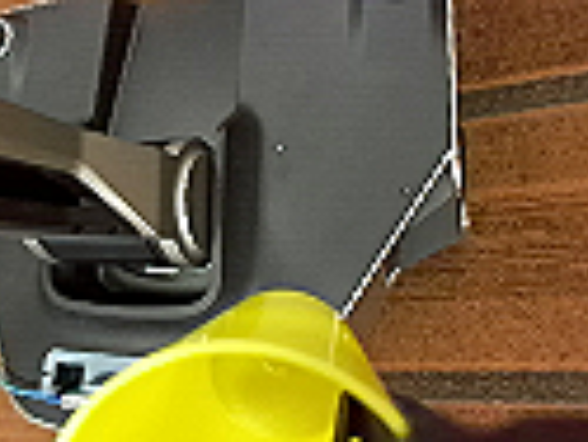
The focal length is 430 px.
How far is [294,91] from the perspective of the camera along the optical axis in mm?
444

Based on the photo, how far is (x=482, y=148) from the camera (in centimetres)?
66.3

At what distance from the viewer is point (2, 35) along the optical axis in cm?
58.7

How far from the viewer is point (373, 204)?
0.401m

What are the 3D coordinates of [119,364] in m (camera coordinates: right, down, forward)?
(-0.189, 0.156, 0.468)

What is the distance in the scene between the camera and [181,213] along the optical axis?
374 mm

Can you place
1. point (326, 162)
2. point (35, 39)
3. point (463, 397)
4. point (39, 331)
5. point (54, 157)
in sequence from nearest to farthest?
point (54, 157)
point (326, 162)
point (39, 331)
point (35, 39)
point (463, 397)

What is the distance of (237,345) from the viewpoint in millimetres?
117

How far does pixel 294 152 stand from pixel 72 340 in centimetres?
34.2

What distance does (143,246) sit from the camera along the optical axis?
373 mm

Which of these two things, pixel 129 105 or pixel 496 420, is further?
pixel 496 420

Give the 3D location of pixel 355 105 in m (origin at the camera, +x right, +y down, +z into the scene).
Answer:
(0.061, -0.116, 0.423)

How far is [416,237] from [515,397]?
39.2cm

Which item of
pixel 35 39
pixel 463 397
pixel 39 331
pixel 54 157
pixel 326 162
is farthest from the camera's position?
pixel 463 397

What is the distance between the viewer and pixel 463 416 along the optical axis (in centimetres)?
64.1

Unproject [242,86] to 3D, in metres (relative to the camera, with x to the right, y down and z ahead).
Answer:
(-0.056, -0.146, 0.463)

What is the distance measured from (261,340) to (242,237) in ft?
1.061

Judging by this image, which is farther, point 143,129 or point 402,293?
point 402,293

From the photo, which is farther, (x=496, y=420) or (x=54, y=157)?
(x=496, y=420)

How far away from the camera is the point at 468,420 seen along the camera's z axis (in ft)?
2.102

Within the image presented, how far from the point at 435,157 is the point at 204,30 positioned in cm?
32.5

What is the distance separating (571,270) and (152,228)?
595 millimetres

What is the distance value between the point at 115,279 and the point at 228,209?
177 millimetres
